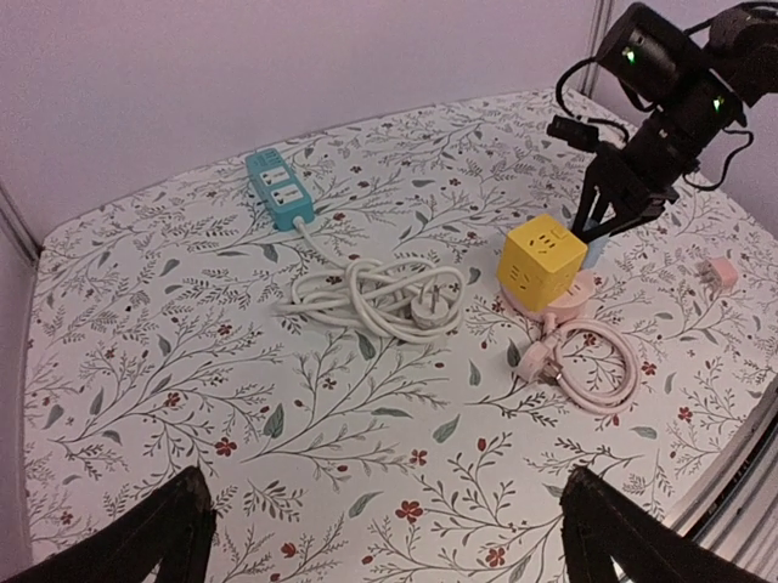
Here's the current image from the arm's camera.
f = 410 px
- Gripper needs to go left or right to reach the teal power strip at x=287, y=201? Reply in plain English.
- Relative to the gripper, the teal power strip at x=287, y=201 is on the left.
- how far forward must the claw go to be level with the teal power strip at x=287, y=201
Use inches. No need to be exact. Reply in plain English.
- The teal power strip at x=287, y=201 lies ahead of the gripper tips, along the gripper axis, by 17 inches.
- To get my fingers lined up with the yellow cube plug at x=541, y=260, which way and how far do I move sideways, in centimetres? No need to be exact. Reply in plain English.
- The left/right gap between the gripper fingers and the yellow cube plug at x=541, y=260 measures 13 centimetres to the right.
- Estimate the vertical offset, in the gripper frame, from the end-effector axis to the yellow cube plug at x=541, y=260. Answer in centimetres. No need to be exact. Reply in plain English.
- The up/down move of the end effector in its own frame that lines it up with the yellow cube plug at x=541, y=260 is 4 centimetres down.
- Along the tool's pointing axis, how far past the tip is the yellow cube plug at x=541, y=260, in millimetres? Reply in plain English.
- The yellow cube plug at x=541, y=260 lies ahead of the gripper tips, along the gripper axis, by 258 millimetres.
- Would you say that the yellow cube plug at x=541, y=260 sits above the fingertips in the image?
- Yes.
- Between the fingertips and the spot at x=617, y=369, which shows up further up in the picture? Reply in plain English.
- In the picture, the spot at x=617, y=369 appears further up.
